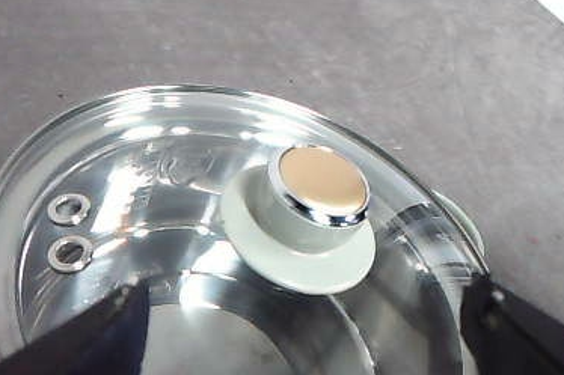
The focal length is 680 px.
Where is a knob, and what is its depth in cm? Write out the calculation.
Position in the image: (312, 196)
Opposite edges: (290, 148), (304, 290)
Size in the image = sqrt((304 - 290)^2 + (290 - 148)^2) = 143 px
Physical size ≈ 5.6 cm
Distance from the camera = focal length * physical size / size in the image = 680 * 5.6 / 143 = 26.6 cm
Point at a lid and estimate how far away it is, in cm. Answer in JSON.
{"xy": [223, 297], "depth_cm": 40.7}
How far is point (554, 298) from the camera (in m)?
0.58
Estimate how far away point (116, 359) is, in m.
0.11
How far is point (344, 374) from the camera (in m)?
0.38
